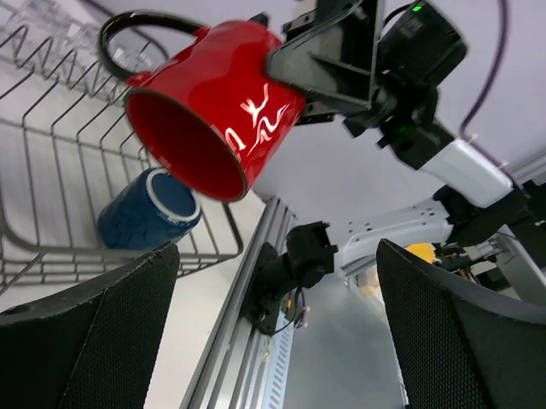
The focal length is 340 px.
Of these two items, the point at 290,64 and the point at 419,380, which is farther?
the point at 290,64

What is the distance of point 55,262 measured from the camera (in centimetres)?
29.4

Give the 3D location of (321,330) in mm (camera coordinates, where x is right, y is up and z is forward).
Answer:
(87, -250, 671)

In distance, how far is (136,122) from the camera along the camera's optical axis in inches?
7.78

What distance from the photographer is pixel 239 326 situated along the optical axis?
0.497 metres

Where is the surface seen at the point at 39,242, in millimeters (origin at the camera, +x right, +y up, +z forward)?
(-239, -36, 331)

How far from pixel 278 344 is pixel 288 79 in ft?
1.517

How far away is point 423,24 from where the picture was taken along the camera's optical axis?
28.0 centimetres

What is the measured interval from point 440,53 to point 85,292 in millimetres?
317

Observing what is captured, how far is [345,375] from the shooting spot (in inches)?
25.52

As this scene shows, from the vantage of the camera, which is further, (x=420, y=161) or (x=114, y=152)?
(x=114, y=152)

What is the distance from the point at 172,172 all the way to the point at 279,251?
512mm

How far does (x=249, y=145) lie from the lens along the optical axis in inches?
6.81

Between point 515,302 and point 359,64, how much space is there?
0.188 m

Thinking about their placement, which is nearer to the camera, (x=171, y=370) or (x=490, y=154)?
(x=171, y=370)

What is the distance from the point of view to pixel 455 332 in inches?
3.20

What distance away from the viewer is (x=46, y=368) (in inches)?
2.60
